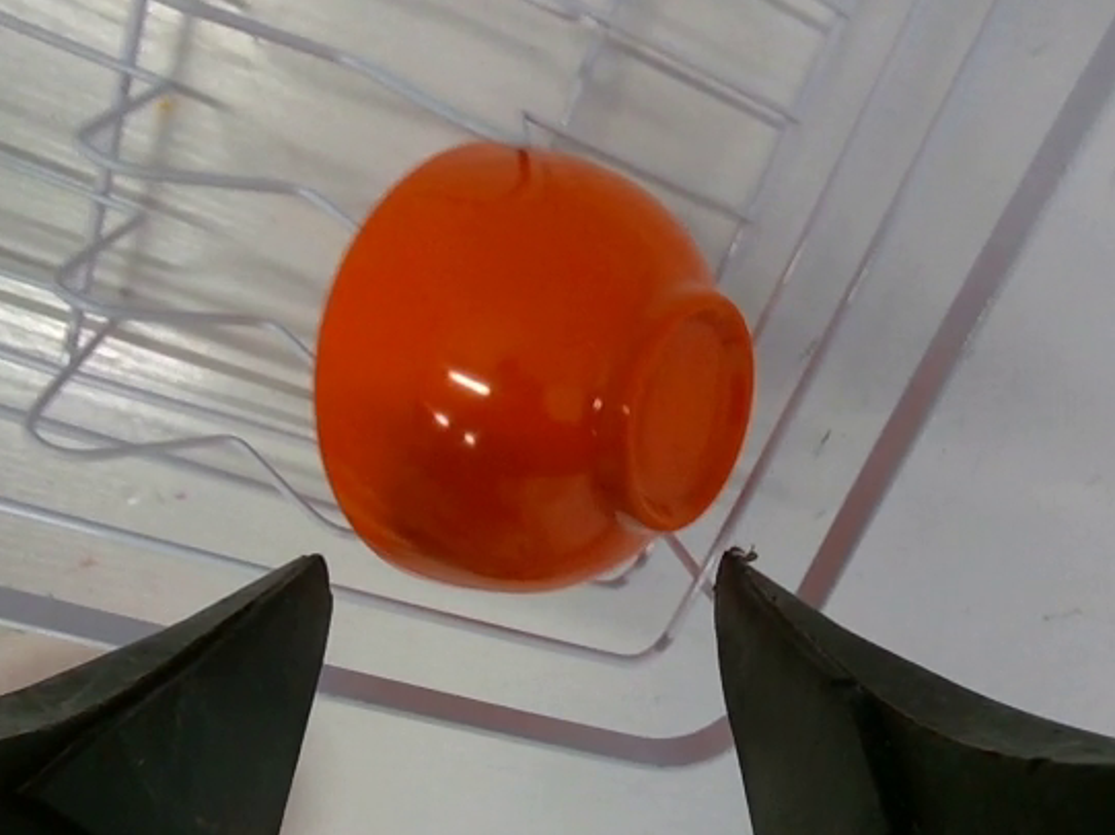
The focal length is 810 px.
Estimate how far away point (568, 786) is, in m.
0.345
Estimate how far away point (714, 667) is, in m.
0.332
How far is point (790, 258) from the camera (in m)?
0.268
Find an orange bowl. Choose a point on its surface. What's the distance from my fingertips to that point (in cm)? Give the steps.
Where the fingertips would meet: pixel (518, 577), depth ~ 14.9 cm
Orange bowl: pixel (537, 358), depth ~ 15.9 cm
Ahead = object depth - fingertip depth = 15.9 - 14.9 = 1.0 cm
Right of the fingertips ~ 0.3 cm
Down from the fingertips ~ -4.2 cm
Total distance = sqrt(ahead**2 + right**2 + down**2) = sqrt(1.0**2 + 0.3**2 + (-4.2)**2) = 4.3 cm
